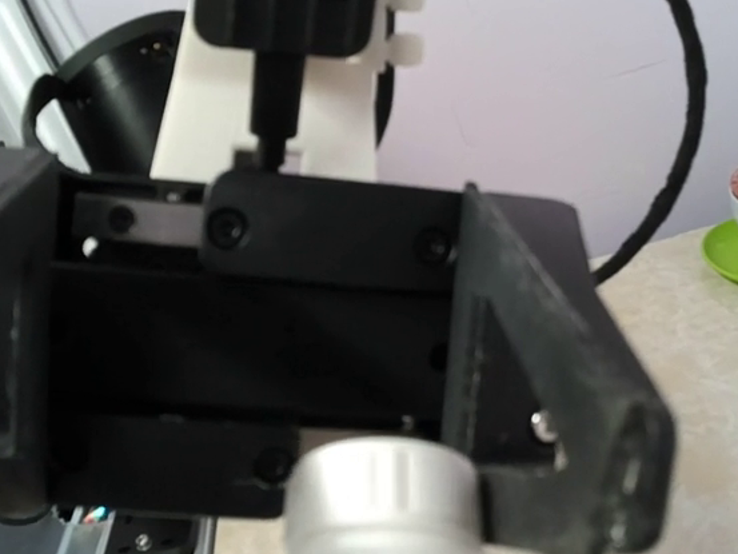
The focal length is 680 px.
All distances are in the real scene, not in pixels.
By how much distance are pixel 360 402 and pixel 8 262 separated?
2.81 inches

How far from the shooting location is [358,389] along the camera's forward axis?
0.440 ft

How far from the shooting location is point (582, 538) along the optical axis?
71 mm

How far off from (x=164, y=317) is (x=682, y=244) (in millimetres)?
661

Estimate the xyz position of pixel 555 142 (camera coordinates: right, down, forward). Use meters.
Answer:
(0.196, -0.141, 0.691)

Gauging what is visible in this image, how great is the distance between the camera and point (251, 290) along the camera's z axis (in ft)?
0.415

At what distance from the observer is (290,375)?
0.131 meters

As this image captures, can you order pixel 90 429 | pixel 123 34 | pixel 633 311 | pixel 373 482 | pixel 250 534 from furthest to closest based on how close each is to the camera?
pixel 633 311, pixel 250 534, pixel 123 34, pixel 90 429, pixel 373 482

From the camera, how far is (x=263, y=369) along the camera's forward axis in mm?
130

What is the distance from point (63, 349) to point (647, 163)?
0.707 meters

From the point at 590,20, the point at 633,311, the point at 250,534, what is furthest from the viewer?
the point at 590,20

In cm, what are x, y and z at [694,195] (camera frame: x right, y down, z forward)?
(37.6, -9.4, 73.6)

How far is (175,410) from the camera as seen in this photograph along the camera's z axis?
129mm

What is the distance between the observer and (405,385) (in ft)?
0.445

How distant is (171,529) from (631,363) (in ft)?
1.533

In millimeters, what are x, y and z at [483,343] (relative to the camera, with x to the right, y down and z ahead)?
(20, 11, 115)

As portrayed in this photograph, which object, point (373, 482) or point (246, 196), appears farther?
point (246, 196)

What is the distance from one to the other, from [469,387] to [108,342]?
0.224ft

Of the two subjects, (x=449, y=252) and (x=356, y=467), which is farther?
(x=449, y=252)

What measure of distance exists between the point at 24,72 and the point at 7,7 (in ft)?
0.113

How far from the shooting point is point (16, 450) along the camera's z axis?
10.3cm

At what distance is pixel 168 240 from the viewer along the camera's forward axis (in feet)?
0.430

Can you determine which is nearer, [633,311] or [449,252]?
[449,252]
